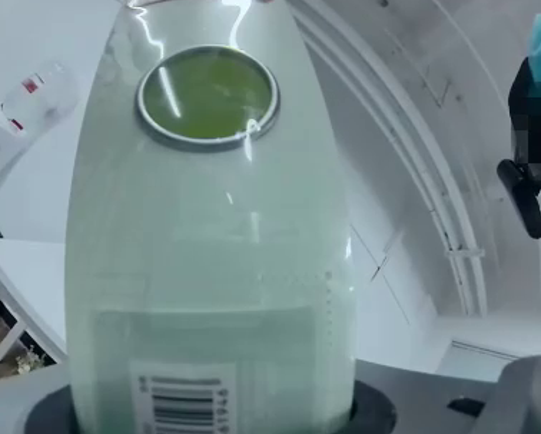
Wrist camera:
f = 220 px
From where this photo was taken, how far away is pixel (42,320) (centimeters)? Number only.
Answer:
26
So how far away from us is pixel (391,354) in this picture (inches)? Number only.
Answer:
73
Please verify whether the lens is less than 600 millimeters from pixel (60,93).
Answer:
No.
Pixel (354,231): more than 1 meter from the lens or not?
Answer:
Yes.
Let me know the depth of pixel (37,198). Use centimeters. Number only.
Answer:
79
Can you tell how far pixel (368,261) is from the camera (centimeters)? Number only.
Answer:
179
